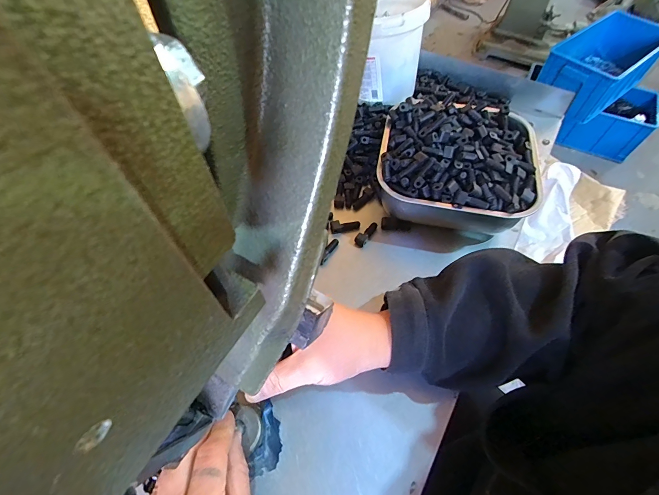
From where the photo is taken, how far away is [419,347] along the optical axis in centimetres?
26.0

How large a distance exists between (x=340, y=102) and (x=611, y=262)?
29.3cm

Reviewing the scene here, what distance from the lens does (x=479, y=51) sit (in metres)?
2.158

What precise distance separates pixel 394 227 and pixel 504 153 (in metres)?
0.146

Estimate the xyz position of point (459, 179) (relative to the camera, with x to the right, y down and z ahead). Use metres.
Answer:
(0.140, -0.073, 0.359)

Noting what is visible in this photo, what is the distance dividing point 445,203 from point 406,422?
21.6 centimetres

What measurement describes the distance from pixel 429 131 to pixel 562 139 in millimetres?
1722

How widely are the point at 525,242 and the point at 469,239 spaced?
3.615ft

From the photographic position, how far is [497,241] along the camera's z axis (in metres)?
0.406

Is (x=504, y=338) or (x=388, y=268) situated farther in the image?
(x=388, y=268)

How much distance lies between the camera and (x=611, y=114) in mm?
1535

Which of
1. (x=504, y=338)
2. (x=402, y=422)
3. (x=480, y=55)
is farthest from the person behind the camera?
(x=480, y=55)

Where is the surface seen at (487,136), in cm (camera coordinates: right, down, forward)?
(18.6, -13.0, 39.0)

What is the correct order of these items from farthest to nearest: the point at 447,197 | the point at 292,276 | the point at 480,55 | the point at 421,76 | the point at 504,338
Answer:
the point at 480,55 → the point at 421,76 → the point at 447,197 → the point at 504,338 → the point at 292,276

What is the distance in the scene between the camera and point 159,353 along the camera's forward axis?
73mm

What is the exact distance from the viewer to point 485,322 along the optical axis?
27.1 cm

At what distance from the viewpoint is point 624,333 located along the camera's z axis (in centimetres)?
23.8

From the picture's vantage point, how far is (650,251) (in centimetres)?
26.3

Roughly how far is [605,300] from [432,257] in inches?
6.47

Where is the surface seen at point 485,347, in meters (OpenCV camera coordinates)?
(0.125, 0.080, 0.265)

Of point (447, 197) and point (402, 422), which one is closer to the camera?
point (402, 422)

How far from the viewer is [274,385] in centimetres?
24.8
